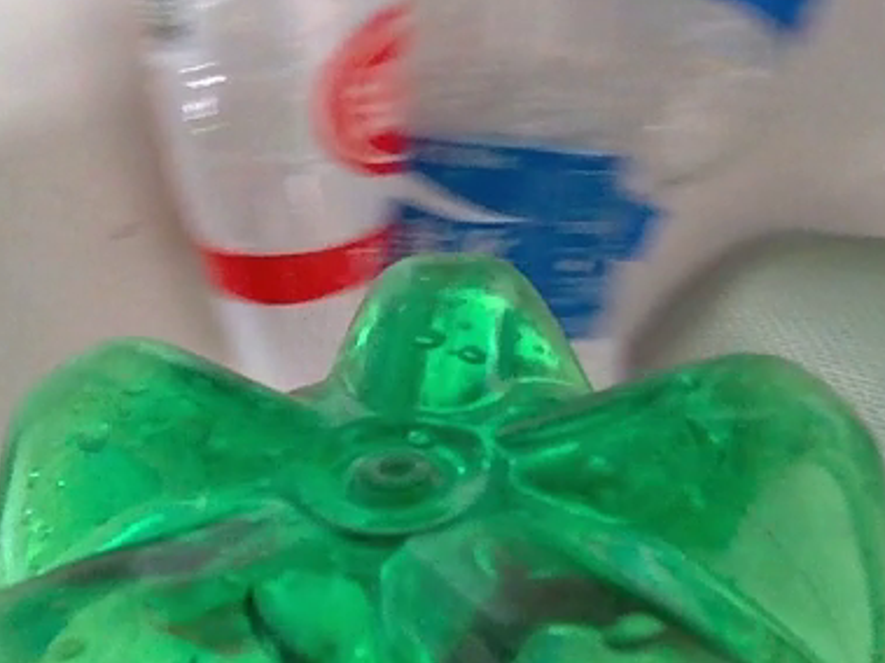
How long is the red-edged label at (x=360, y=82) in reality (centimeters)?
3.0 centimeters
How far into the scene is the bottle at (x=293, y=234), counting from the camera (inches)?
7.8 inches
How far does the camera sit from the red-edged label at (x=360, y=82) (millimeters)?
188 millimeters
